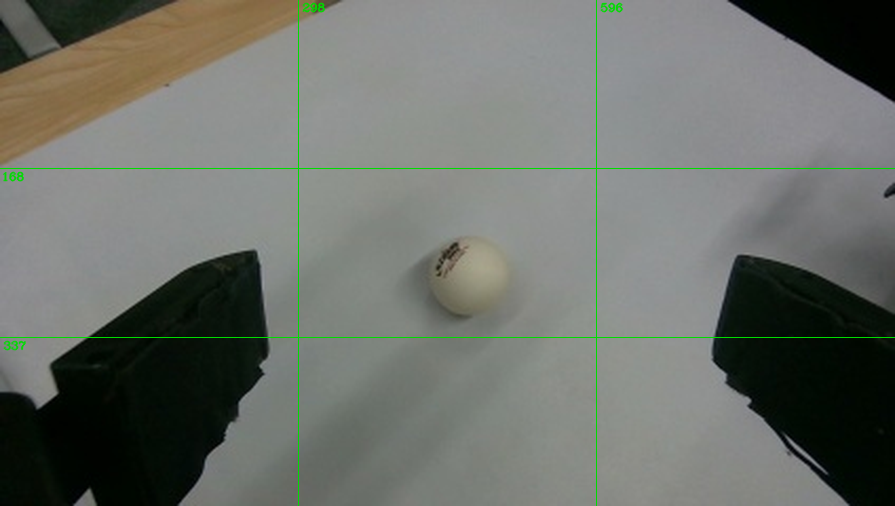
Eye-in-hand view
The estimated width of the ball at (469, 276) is 39 millimeters.
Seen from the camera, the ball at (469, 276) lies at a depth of 216 millimeters.
